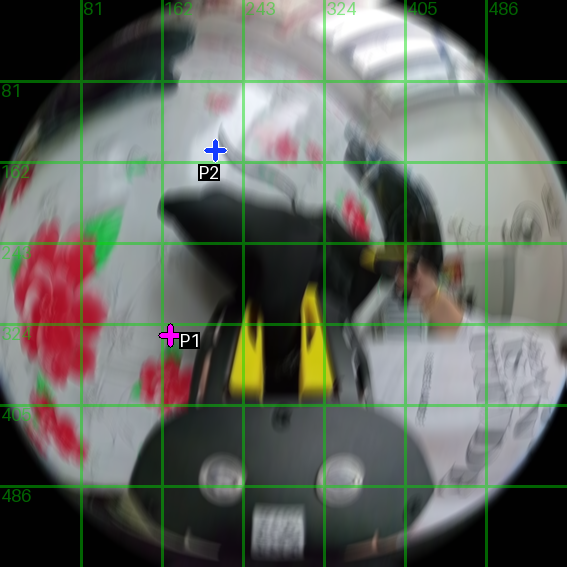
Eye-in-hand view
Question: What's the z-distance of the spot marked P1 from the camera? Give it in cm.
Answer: 18.1 cm.

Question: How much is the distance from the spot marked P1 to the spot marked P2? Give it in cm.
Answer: 32.6 cm.

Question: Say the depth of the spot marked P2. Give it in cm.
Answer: 23.4 cm.

